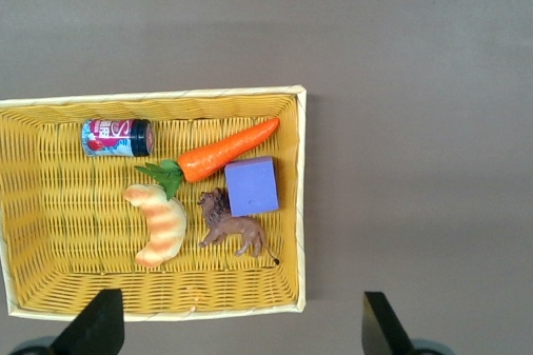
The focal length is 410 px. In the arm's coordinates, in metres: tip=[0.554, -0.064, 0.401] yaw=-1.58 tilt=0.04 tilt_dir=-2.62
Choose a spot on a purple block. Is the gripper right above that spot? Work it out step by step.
Purple block: pixel (252, 182)
Going straight down, the gripper lands at: (257, 158)
Offset right in the picture ~ -0.007 m
Offset up in the picture ~ -0.028 m
Picture right, in the arm's axes = (cos(yaw), sin(yaw)) = (cos(-1.58), sin(-1.58)) = (-0.009, -1.000)
Picture up, in the arm's axes = (-sin(yaw), cos(yaw)) = (1.000, -0.009)
Move = offset right * picture right + offset up * picture up = -0.007 * (-0.009, -1.000) + (-0.028) * (1.000, -0.009) = (-0.028, 0.007) m
New position = tip + move = (0.554, -0.064) + (-0.028, 0.007) = (0.526, -0.057) m
Distance to move = sqrt((-0.028)**2 + 0.007**2) = 0.029 m
Lined up (within 0.02 m)? 0.029 >= 0.02, so no
